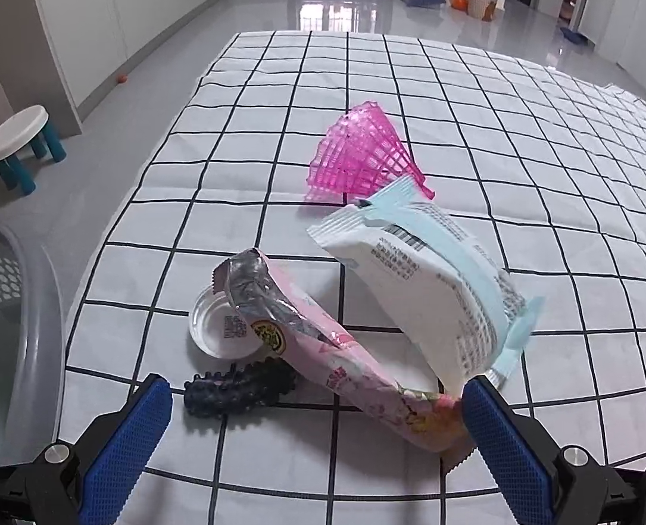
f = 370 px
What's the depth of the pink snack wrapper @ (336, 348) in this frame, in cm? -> 12.7 cm
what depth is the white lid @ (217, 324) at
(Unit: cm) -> 16.7 cm
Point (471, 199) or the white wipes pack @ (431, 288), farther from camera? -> Point (471, 199)
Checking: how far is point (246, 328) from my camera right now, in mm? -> 166 mm
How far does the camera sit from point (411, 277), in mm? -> 138 mm
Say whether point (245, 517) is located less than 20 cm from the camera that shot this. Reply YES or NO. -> YES
